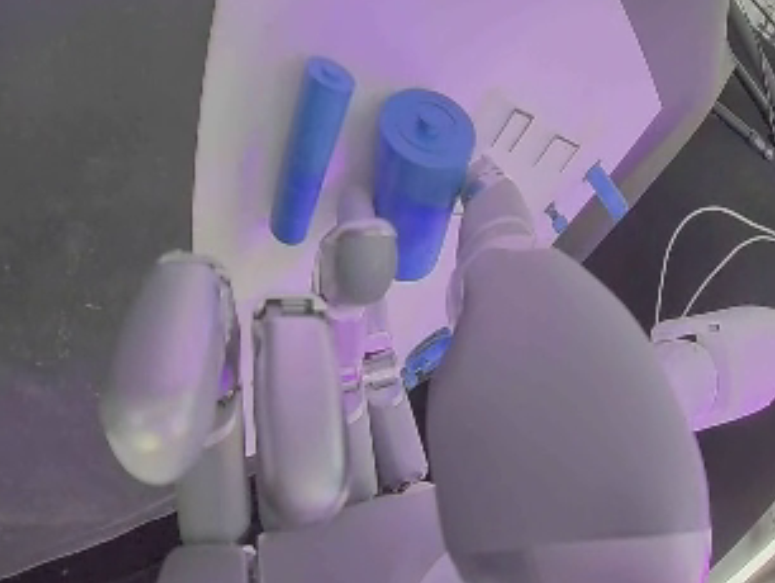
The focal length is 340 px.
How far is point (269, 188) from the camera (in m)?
0.107
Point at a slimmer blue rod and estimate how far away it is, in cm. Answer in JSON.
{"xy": [310, 143], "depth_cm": 8.8}
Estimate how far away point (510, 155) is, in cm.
15.8
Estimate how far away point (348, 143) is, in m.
0.114
